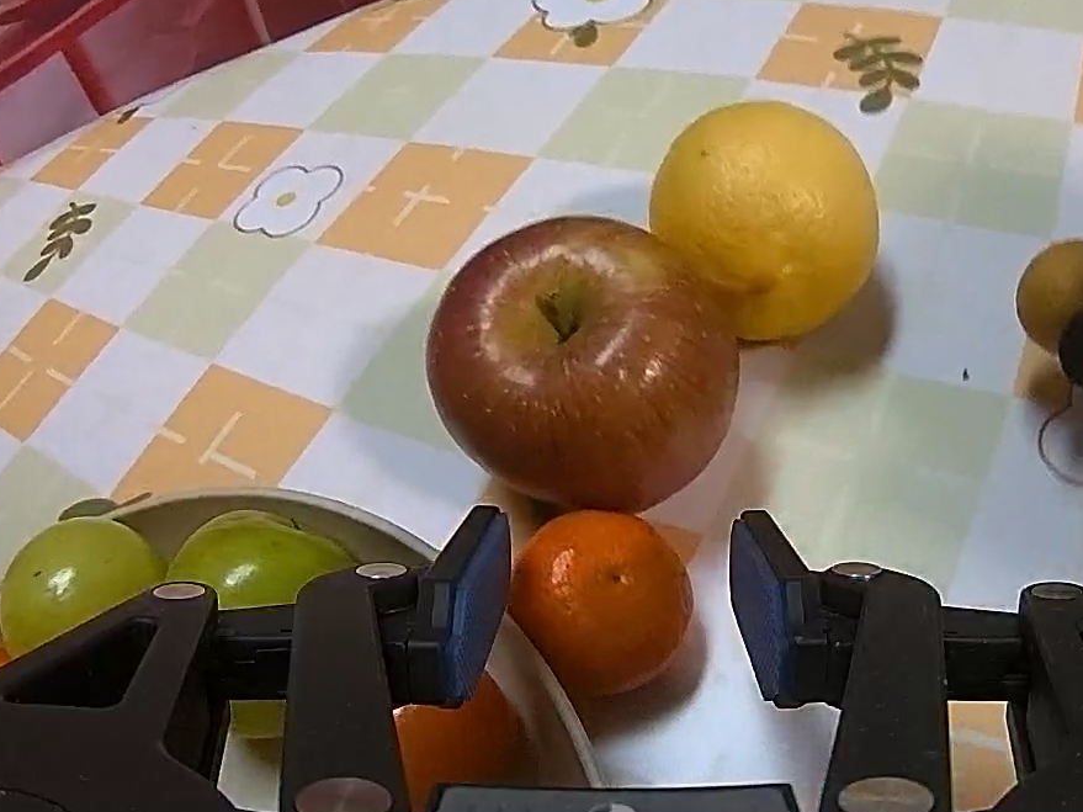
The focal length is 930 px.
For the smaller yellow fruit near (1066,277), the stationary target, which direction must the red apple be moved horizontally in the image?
right
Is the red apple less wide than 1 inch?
no
